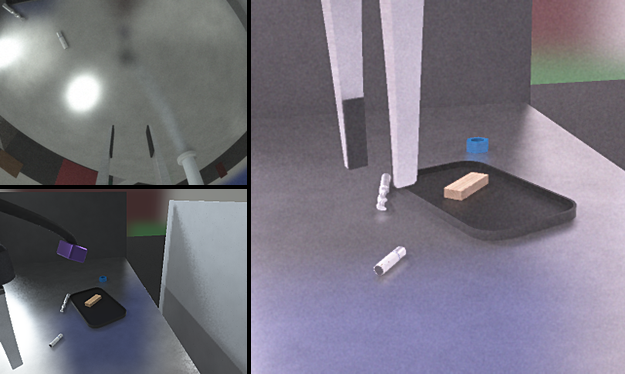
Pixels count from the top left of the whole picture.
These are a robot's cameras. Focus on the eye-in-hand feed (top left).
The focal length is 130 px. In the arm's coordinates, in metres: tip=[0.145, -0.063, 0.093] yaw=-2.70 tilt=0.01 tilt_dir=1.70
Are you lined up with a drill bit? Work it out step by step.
Drill bit: pixel (13, 11)
Where the gripper would land: (127, 83)
Offset right in the picture ~ -0.302 m
Offset up in the picture ~ 0.215 m
Picture right, in the arm's axes = (cos(yaw), sin(yaw)) = (cos(-2.70), sin(-2.70)) = (-0.904, -0.427)
Picture up, in the arm's axes = (-sin(yaw), cos(yaw)) = (0.427, -0.904)
Move = offset right * picture right + offset up * picture up = -0.302 * (-0.904, -0.427) + 0.215 * (0.427, -0.904) = (0.365, -0.065) m
Target = tip + move = (0.145, -0.063) + (0.365, -0.065) = (0.510, -0.128) m
Distance to move = sqrt(0.365**2 + (-0.065)**2) = 0.371 m
Lined up (within 0.02 m)? 0.371 >= 0.02, so no
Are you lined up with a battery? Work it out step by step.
Battery: pixel (62, 40)
Where the gripper would land: (127, 83)
Offset right in the picture ~ -0.145 m
Offset up in the picture ~ 0.107 m
Picture right, in the arm's axes = (cos(yaw), sin(yaw)) = (cos(-2.70), sin(-2.70)) = (-0.904, -0.427)
Picture up, in the arm's axes = (-sin(yaw), cos(yaw)) = (0.427, -0.904)
Move = offset right * picture right + offset up * picture up = -0.145 * (-0.904, -0.427) + 0.107 * (0.427, -0.904) = (0.177, -0.035) m
Target = tip + move = (0.145, -0.063) + (0.177, -0.035) = (0.322, -0.098) m
Distance to move = sqrt(0.177**2 + (-0.035)**2) = 0.180 m
Lined up (within 0.02 m)? 0.180 >= 0.02, so no
